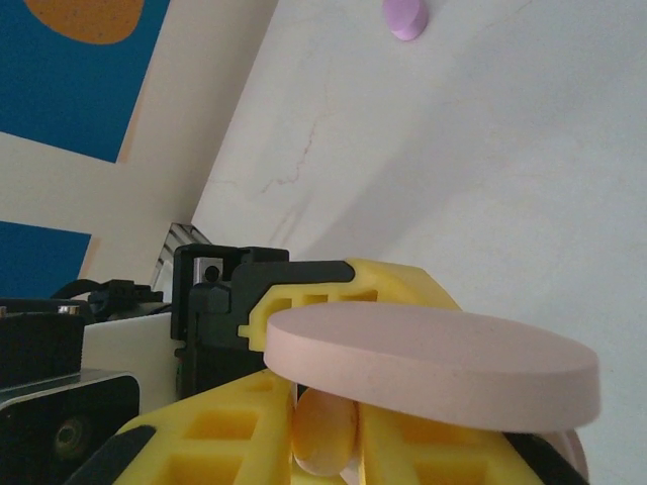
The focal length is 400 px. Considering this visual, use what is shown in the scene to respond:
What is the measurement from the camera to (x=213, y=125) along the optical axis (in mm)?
690

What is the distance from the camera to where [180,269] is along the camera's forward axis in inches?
5.74

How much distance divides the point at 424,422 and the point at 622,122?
33.0cm

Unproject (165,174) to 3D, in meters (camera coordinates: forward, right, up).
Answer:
(0.673, -0.265, 0.116)

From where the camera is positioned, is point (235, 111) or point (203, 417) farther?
point (235, 111)

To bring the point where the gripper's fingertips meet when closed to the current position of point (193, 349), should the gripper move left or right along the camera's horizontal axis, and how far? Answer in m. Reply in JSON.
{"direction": "left", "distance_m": 0.045}

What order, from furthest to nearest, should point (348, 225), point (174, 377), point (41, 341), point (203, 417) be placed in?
point (348, 225)
point (174, 377)
point (41, 341)
point (203, 417)

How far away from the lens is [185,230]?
0.693 m

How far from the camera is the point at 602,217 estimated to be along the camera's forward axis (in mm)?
295

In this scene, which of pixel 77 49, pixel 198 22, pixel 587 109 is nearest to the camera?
pixel 587 109

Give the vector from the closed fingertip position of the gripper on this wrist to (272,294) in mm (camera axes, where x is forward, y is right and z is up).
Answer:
(23, -16, 18)

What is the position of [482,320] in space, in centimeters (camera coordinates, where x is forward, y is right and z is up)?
(7.4, 3.0, -1.5)

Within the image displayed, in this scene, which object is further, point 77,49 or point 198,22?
point 198,22

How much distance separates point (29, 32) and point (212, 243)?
0.357 m

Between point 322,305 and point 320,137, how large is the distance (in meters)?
0.442

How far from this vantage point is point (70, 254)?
0.629 m

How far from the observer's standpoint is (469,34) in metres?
0.389

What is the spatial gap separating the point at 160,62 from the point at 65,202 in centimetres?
25.5

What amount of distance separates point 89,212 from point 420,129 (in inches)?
20.38

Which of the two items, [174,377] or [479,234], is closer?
[174,377]

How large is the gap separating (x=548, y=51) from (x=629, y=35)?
2.15 inches

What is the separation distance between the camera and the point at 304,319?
0.077 meters

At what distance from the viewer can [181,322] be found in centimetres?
14.3

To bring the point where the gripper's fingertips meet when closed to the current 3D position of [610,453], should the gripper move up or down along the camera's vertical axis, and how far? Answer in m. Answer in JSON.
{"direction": "down", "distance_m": 0.112}

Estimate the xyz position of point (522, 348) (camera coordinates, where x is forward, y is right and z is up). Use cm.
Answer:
(6.1, 3.1, -1.6)

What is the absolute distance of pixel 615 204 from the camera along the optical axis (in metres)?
0.290

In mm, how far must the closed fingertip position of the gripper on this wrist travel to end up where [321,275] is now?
29
